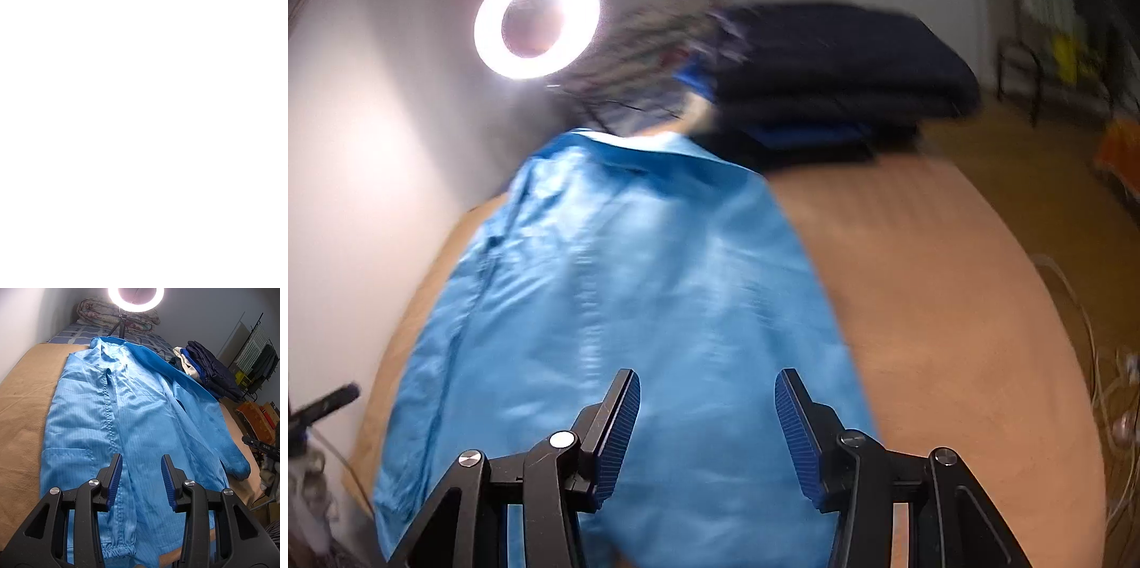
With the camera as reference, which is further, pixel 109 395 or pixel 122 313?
pixel 122 313

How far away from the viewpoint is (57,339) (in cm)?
50.1

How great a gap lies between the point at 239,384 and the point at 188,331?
4.194 feet

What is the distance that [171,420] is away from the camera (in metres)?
0.355

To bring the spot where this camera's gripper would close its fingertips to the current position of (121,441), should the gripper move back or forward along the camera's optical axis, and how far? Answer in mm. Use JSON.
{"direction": "forward", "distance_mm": 124}

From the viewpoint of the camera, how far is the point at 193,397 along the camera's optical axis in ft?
1.508

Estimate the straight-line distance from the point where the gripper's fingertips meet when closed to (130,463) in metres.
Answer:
0.119

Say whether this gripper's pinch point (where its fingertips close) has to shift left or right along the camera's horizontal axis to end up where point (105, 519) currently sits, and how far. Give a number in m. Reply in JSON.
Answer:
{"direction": "left", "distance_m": 0.053}

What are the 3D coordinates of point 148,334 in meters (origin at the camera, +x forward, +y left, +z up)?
(1.156, -0.089, 0.982)

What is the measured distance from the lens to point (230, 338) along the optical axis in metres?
1.389

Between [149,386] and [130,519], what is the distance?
377 mm

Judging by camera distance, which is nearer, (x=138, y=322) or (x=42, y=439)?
(x=42, y=439)

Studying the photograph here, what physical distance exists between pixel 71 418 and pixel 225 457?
40.8cm

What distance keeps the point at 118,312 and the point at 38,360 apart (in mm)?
886

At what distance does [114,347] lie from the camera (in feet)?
1.621

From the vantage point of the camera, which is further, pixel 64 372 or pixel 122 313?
pixel 122 313

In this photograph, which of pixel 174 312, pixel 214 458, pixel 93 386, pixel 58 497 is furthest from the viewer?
pixel 174 312

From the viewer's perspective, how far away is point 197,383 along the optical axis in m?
0.460

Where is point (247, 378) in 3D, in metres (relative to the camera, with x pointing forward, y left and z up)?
(1.646, -1.880, 0.863)

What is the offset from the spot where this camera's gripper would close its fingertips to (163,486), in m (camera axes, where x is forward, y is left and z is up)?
(0.105, -0.045, -0.080)

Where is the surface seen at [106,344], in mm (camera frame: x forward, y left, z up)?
(474, 143, 353)

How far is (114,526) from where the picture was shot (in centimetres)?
15.8

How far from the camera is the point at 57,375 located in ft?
1.007

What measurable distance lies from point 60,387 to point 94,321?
0.968 metres

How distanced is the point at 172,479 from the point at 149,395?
0.340 meters

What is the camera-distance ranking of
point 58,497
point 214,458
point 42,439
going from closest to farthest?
point 58,497 < point 42,439 < point 214,458

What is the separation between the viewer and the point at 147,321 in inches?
35.03
